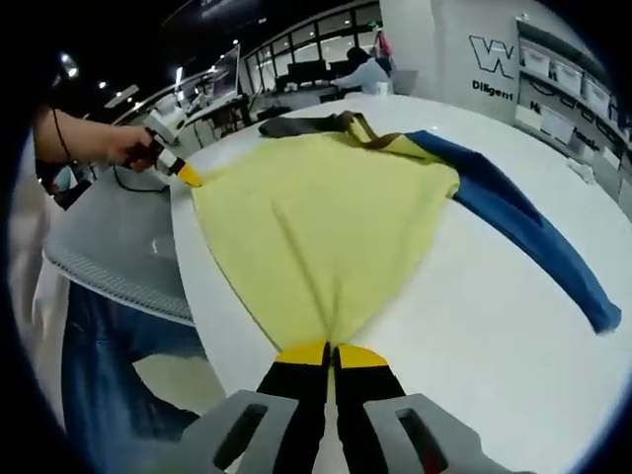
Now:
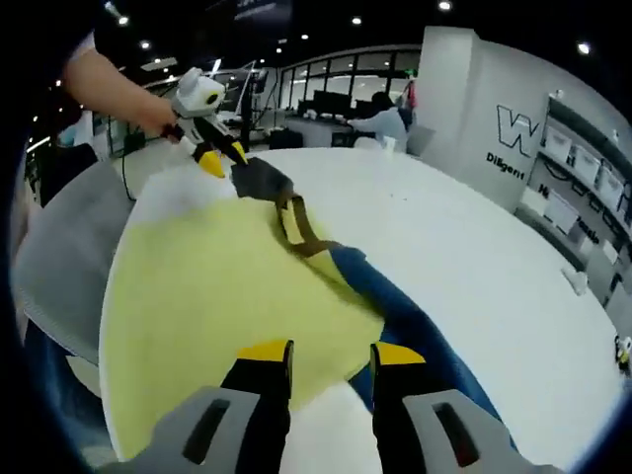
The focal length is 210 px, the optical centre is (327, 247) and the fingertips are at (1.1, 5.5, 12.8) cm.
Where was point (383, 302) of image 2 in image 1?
[453, 153]
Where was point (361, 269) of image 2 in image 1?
[433, 140]
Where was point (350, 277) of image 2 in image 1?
[426, 146]
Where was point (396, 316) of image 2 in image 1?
[464, 161]
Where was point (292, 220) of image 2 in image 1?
[360, 128]
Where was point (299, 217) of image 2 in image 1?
[364, 126]
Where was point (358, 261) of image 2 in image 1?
[428, 136]
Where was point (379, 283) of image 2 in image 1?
[448, 144]
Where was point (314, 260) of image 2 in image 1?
[392, 146]
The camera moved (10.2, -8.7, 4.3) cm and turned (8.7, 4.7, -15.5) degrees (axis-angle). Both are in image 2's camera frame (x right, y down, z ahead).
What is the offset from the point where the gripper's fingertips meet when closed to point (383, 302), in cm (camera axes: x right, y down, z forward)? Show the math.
In image 1: (453, 153)
Lens distortion: too large to triangulate
Depth by eye ≈ 19.1 cm
Right of the camera ≈ 5.4 cm
Down from the camera ≈ 5.3 cm
Offset = (right, down, depth) - fingertips = (5.4, 5.3, 19.1) - (1.1, 5.5, 12.8) = (4.3, -0.2, 6.3) cm
Between the fingers? no
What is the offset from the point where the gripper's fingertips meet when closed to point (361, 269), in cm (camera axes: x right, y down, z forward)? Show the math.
In image 1: (433, 140)
Lens distortion: too large to triangulate
Depth by eye ≈ 20.6 cm
Right of the camera = (x - centre x) * depth / focal length = (361 - 327) * 20.6 / 210 = 3.3 cm
Down from the camera = (y - centre y) * depth / focal length = (269 - 247) * 20.6 / 210 = 2.2 cm
Offset = (right, down, depth) - fingertips = (3.3, 2.2, 20.6) - (1.1, 5.5, 12.8) = (2.2, -3.3, 7.8) cm
Between the fingers? no
